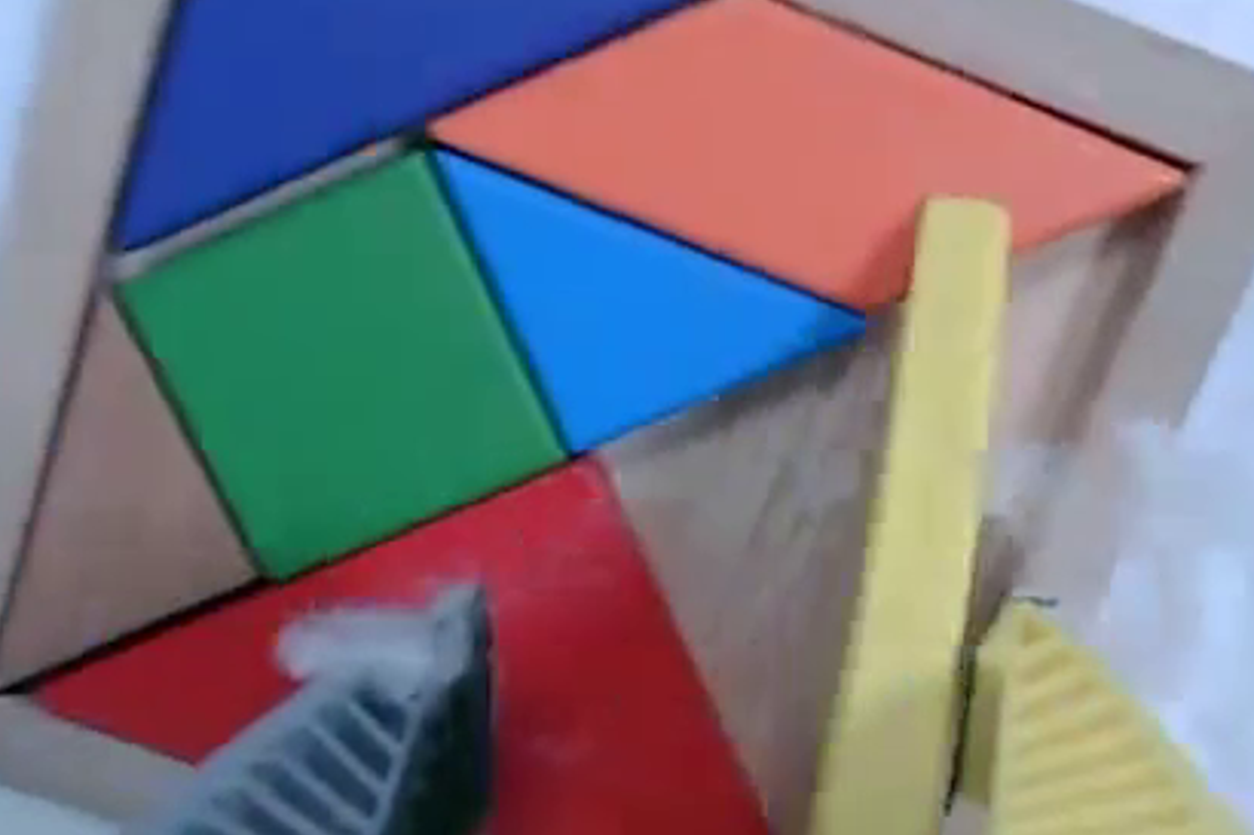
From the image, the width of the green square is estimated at 3.7 cm.
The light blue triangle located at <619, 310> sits 14.5 cm from the camera.
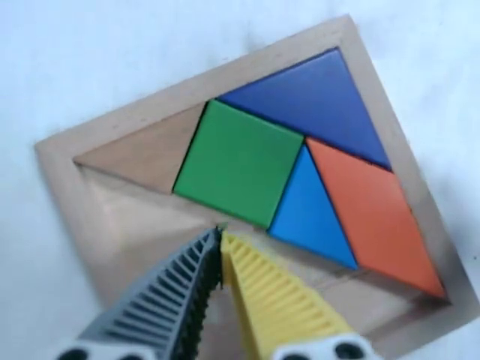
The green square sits 11.9 cm from the camera.
